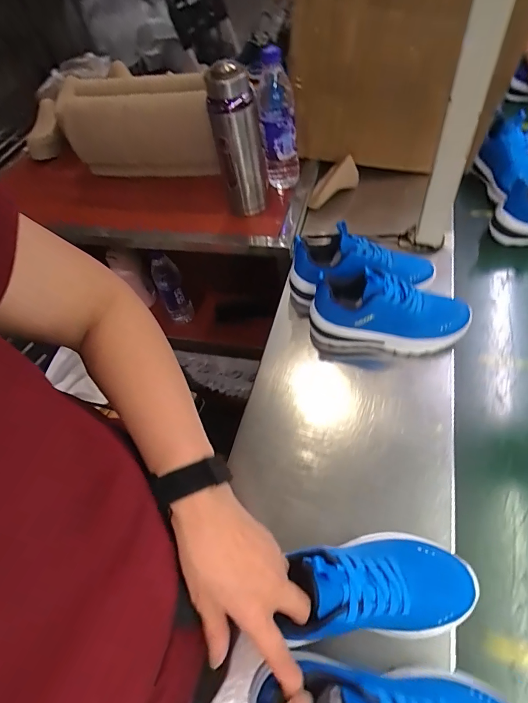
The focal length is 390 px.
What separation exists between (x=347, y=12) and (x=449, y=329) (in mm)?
568

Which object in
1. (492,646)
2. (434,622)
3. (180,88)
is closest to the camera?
(434,622)

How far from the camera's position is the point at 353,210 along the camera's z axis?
0.842 meters

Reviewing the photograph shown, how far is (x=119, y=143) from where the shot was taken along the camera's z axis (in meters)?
0.852

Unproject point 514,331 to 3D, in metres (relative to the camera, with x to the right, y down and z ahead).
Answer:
(0.380, -0.030, 0.595)

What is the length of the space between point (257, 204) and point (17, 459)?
65.8 cm

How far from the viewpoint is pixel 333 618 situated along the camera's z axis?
313mm

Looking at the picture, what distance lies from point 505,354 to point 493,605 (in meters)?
0.333

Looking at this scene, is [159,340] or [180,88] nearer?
[159,340]

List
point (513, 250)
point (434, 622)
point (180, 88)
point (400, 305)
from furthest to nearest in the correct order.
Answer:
point (180, 88) → point (513, 250) → point (400, 305) → point (434, 622)

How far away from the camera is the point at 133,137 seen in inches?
33.16

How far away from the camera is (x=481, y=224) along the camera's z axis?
2.437 ft

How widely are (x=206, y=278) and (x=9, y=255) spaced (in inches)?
32.00

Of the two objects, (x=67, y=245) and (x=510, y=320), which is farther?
(x=510, y=320)

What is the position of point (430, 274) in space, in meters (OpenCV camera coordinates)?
(0.256, -0.118, 0.602)

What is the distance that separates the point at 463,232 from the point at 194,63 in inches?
53.22

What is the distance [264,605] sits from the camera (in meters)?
0.286

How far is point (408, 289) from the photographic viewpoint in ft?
1.720

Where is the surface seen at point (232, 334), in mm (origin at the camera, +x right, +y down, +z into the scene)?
(-88, -48, 1090)

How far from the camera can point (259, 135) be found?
709mm

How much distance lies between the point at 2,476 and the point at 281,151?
716 mm

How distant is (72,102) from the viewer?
822 mm
